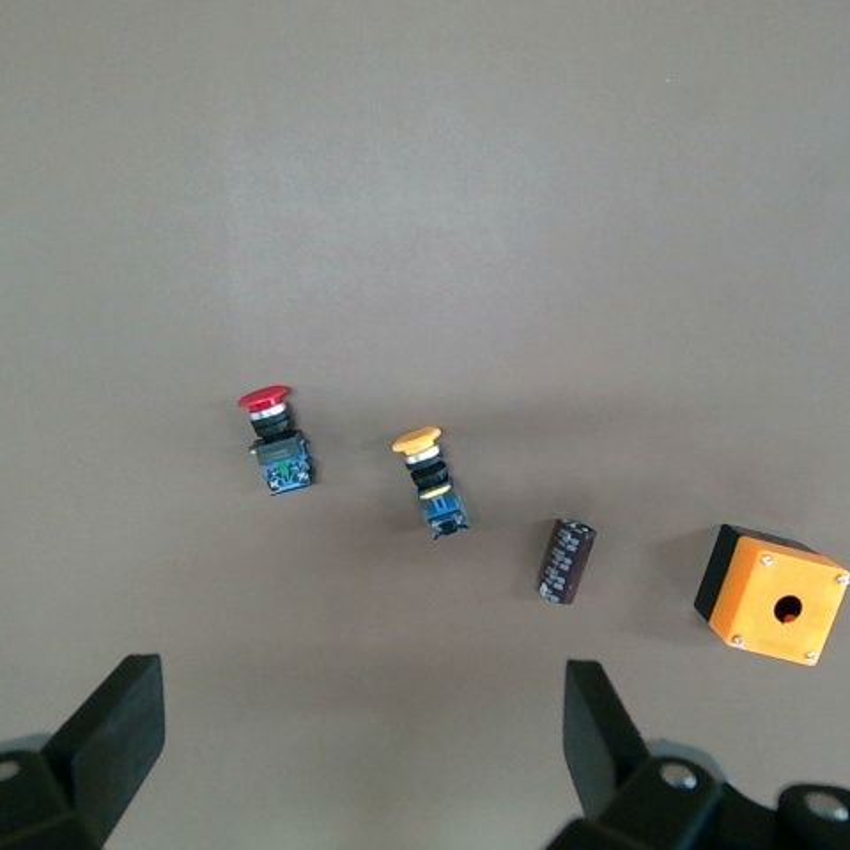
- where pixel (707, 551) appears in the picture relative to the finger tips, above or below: above
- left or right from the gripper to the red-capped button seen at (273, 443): left
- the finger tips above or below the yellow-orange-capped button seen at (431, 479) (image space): below
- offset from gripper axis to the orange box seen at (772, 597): right: 27.3cm, down: 10.1cm
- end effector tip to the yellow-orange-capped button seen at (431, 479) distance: 35.2cm
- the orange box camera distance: 49.4cm
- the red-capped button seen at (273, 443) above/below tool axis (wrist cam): up: 0.7cm
